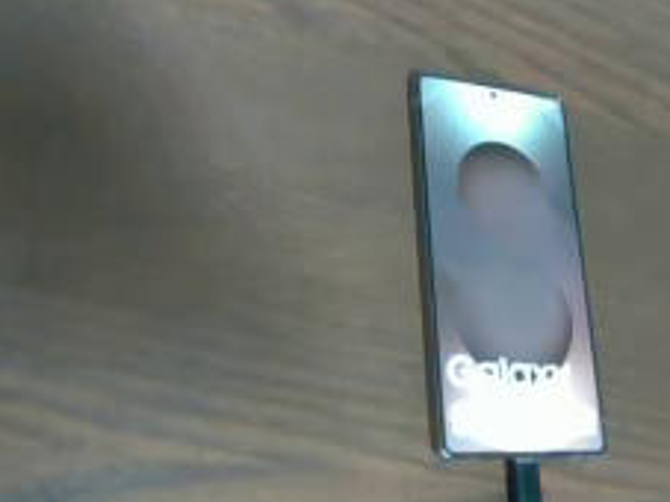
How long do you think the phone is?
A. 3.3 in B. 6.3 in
B
